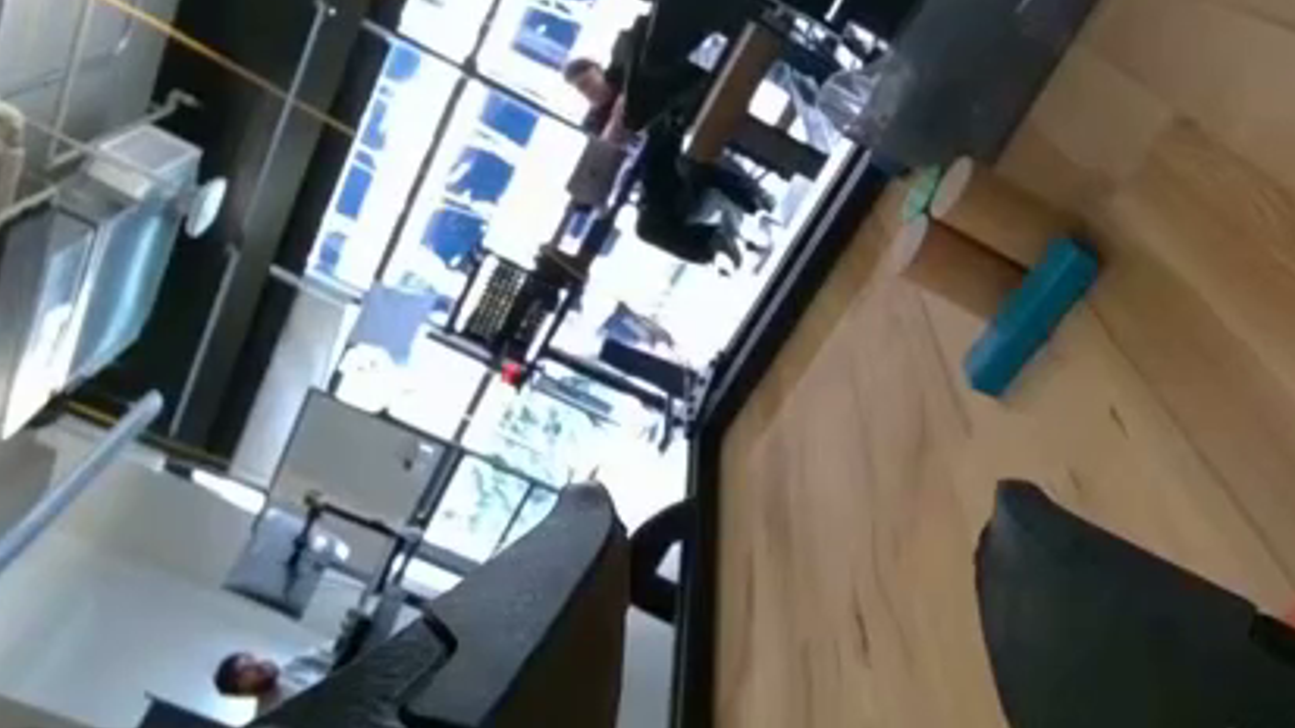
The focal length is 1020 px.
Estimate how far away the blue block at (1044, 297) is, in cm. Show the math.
Physical size ~ 7.0 cm
Edge pixels: (972, 387), (1085, 248)
Size in the image = sqrt((1085 - 972)**2 + (387 - 248)**2) = 179 px
Depth = focal length * physical size / size in the image = 1020 * 7.0 / 179 = 39.9 cm
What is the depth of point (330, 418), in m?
3.610
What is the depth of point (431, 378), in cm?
412.7
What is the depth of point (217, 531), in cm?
453.3
